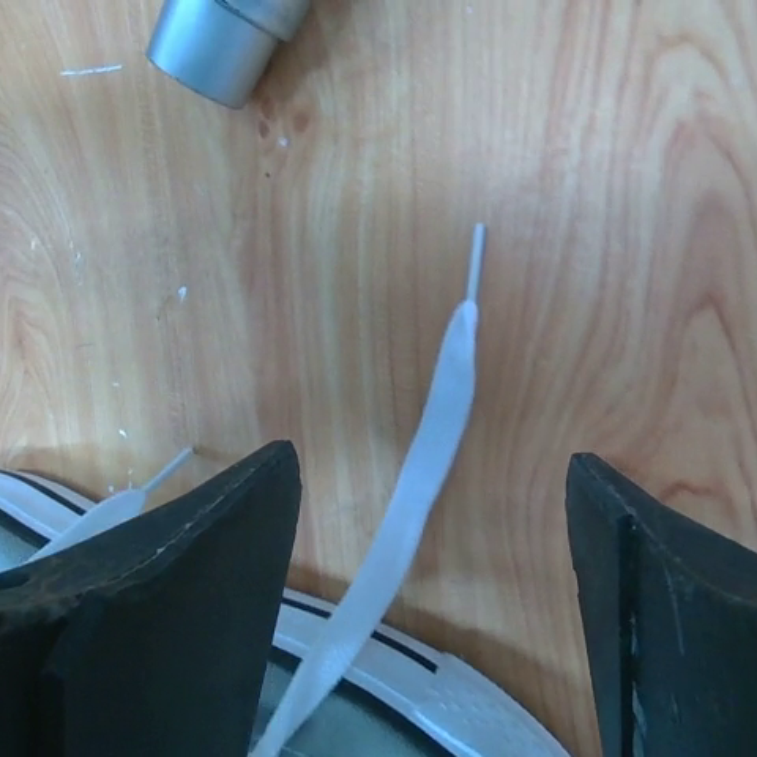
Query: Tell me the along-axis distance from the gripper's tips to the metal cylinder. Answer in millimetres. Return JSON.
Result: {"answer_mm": 75}
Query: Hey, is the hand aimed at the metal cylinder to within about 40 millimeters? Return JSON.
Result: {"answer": false}
